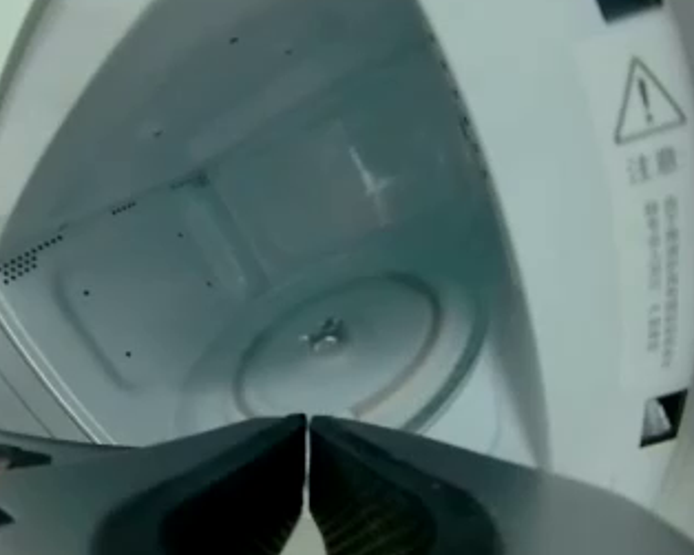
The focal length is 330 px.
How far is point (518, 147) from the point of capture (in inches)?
1.98

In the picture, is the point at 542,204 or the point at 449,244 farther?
the point at 449,244

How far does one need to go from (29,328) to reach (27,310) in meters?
0.013

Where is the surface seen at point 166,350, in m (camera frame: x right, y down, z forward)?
(-0.170, 0.073, 0.290)

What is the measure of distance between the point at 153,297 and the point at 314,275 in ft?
0.589

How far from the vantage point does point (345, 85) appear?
0.272 meters

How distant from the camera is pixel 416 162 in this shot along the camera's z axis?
304 millimetres

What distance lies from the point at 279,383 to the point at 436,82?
0.278 metres

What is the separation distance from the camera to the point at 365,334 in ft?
0.819

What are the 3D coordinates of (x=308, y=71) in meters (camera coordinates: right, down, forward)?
(-0.027, -0.159, 0.229)

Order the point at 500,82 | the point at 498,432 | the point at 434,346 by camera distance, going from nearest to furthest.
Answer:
the point at 500,82 < the point at 498,432 < the point at 434,346

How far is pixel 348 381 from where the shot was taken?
0.217 meters

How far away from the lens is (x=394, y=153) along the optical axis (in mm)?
307

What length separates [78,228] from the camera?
218mm

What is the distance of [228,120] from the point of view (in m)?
0.259

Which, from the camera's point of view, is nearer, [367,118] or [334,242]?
[367,118]

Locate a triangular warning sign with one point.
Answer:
(644, 100)

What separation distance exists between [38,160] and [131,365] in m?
0.219
